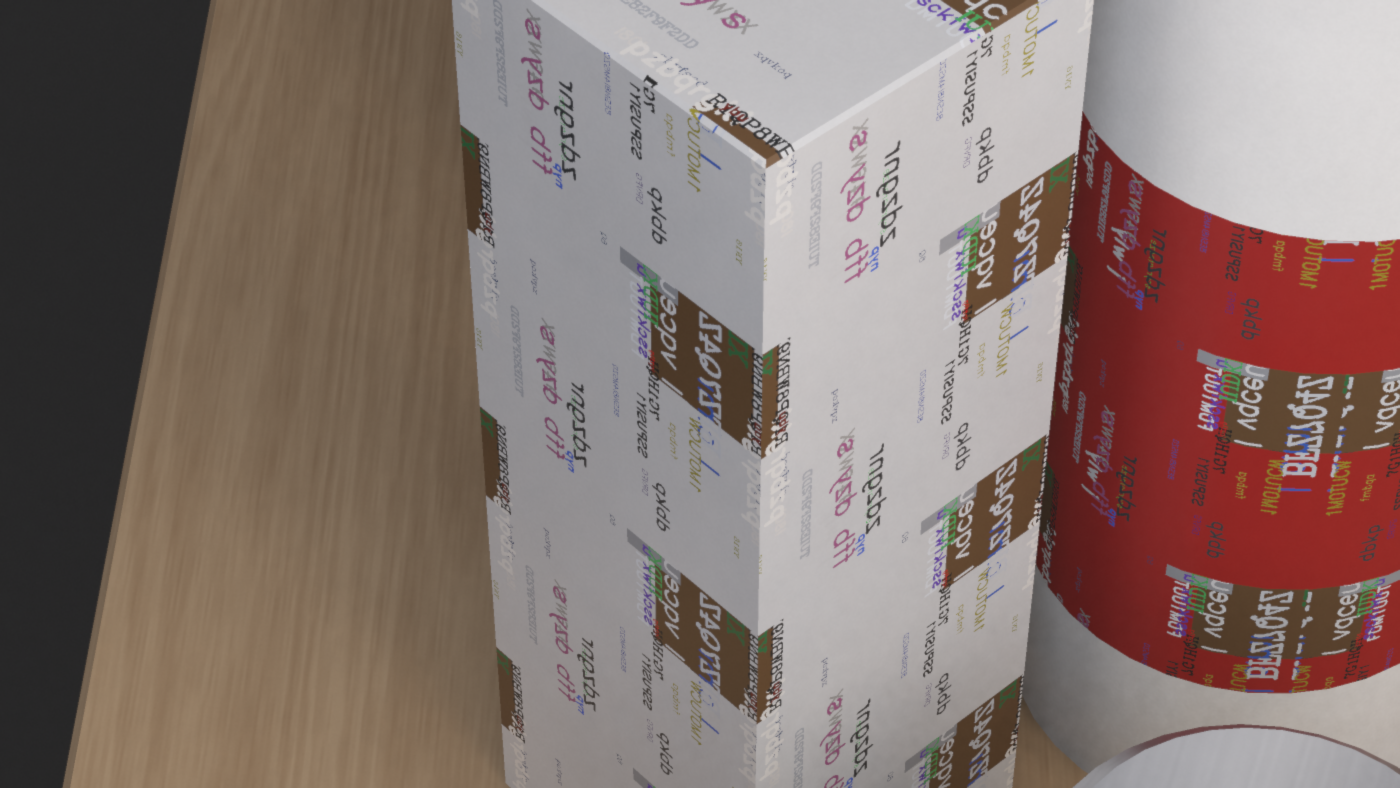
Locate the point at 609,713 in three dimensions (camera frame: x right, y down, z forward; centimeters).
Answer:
(-1.6, 5.8, 61.3)

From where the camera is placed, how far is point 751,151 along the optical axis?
48.2cm

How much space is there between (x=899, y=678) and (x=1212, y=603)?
0.06m

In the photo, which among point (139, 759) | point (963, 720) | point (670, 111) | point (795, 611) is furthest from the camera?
point (139, 759)

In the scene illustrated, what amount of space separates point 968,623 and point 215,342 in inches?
8.78

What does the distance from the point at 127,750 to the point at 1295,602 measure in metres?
0.23

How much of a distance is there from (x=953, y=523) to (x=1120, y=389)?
0.04 m

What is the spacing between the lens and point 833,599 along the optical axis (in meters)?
0.56

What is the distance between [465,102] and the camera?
53.9 centimetres

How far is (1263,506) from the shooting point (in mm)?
596

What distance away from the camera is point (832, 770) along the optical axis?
0.60 metres

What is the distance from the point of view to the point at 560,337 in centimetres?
55.4

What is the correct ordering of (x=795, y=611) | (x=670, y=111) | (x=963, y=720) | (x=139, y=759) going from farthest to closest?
(x=139, y=759)
(x=963, y=720)
(x=795, y=611)
(x=670, y=111)

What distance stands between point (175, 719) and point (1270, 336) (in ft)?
0.79

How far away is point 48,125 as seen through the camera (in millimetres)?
1749

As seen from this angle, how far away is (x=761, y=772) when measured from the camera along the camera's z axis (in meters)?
0.58

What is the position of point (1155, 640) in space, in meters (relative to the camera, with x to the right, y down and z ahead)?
(0.085, 0.046, 0.630)

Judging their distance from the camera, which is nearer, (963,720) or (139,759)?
(963,720)

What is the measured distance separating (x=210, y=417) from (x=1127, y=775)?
277mm

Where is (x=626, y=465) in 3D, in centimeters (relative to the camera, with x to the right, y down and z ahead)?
(-1.2, 1.2, 55.9)

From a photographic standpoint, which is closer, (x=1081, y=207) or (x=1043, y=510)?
(x=1081, y=207)

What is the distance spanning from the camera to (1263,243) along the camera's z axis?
55.3 cm
